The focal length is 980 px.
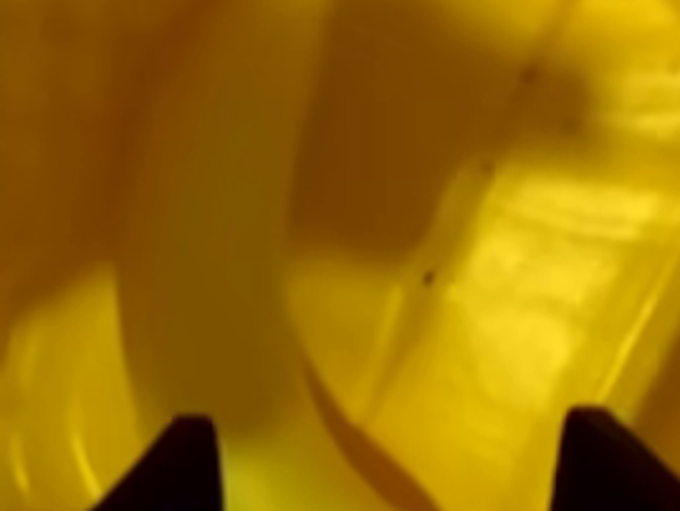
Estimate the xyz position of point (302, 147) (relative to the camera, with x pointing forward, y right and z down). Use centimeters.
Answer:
(19.5, -0.8, -2.1)

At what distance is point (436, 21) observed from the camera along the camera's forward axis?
192mm

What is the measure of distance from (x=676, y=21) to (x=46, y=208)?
132 millimetres

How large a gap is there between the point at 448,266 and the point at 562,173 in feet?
0.10

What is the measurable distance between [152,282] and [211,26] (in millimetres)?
52

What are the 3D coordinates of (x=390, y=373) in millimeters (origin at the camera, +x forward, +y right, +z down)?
(212, 11, 25)

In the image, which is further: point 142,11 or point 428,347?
point 428,347

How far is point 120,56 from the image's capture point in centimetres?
18.0

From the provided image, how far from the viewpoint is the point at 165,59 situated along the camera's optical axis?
0.609 ft

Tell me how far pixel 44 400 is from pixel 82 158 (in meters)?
0.06

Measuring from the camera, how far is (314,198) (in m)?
0.20

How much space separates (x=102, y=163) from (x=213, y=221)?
0.98 inches

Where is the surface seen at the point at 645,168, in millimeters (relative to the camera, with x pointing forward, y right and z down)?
(200, 65, -19)

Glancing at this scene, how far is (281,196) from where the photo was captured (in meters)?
0.19

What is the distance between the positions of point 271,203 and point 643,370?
91mm

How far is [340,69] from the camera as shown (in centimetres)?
19.2

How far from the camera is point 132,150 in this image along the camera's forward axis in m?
0.19

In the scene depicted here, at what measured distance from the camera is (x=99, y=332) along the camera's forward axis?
20.2cm

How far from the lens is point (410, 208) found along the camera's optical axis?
20.2 centimetres
